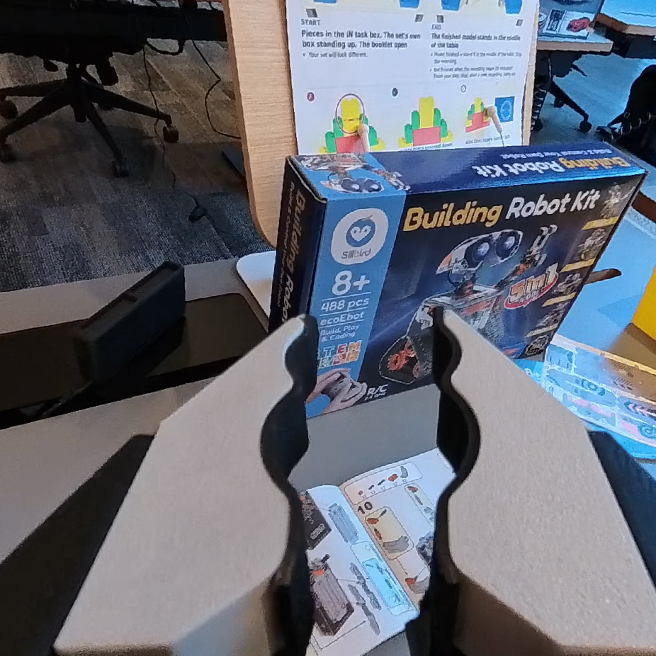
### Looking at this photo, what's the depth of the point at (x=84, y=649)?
6.4 centimeters or so.

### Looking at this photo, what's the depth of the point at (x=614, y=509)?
7.4 centimeters or so.

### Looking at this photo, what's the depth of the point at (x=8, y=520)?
41.2 centimeters or so.

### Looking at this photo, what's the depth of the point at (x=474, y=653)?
6.8 centimeters or so.

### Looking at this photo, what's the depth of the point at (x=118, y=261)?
184.0 centimeters or so.

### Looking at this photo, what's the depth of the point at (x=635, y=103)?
328.8 centimeters or so.

